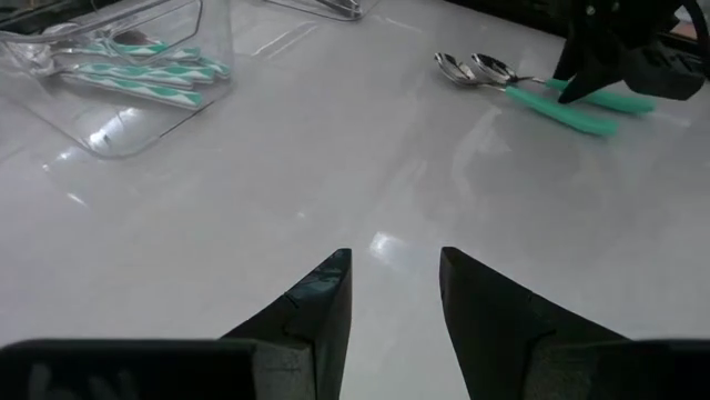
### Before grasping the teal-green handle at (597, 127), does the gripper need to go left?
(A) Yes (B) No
B

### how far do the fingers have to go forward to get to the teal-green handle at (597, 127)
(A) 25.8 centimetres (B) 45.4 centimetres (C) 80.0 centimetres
A

